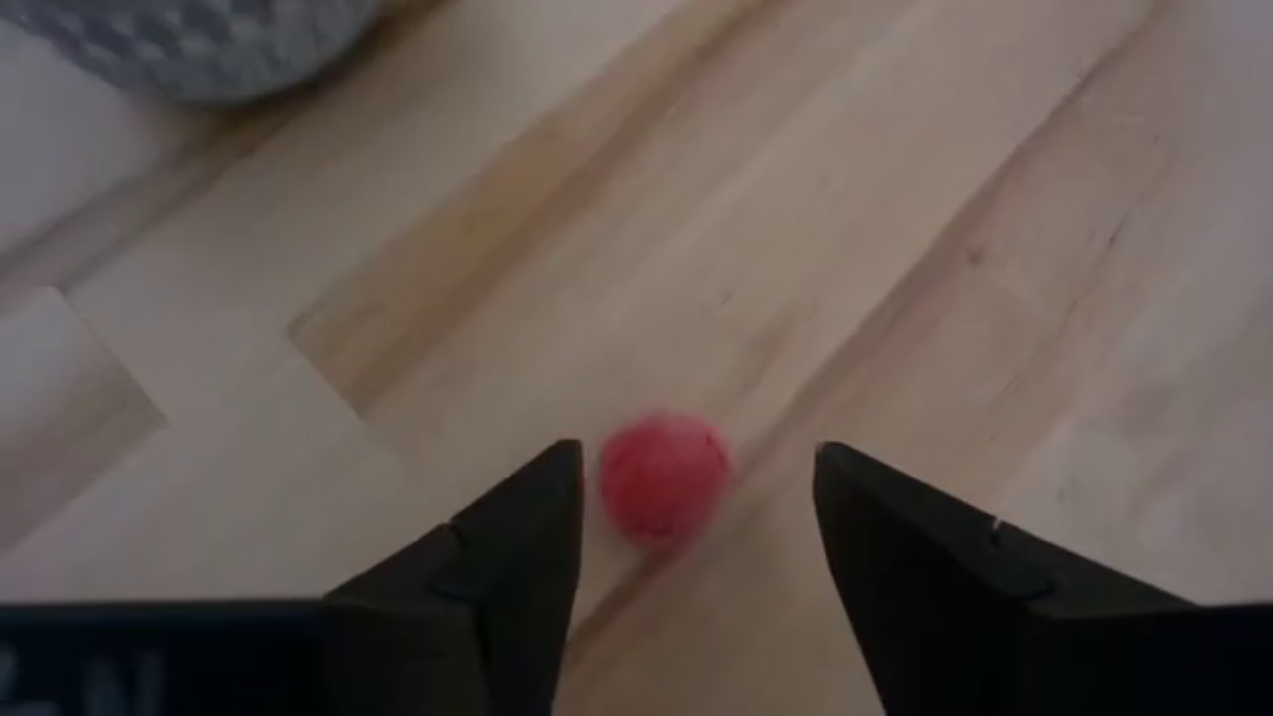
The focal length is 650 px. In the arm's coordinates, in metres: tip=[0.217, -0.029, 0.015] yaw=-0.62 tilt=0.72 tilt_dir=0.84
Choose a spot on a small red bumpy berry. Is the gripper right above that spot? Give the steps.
Small red bumpy berry: at (665, 456)
Where the gripper would land: (684, 493)
Offset right in the picture ≈ -0.004 m
Offset up in the picture ≈ 0.007 m
Picture right, in the arm's axes = (cos(yaw), sin(yaw)) = (cos(-0.62), sin(-0.62)) = (0.814, -0.581)
Picture up, in the arm's axes = (-sin(yaw), cos(yaw)) = (0.581, 0.814)
Move = offset right × picture right + offset up × picture up = -0.004 × (0.814, -0.581) + 0.007 × (0.581, 0.814) = (0.001, 0.008) m
Goal = tip + move = (0.217, -0.029) + (0.001, 0.008) = (0.218, -0.021) m
Distance to move = √(0.001² + 0.008²) = 0.008 m
Lined up (within 0.02 m)? 0.008 < 0.02, so yes
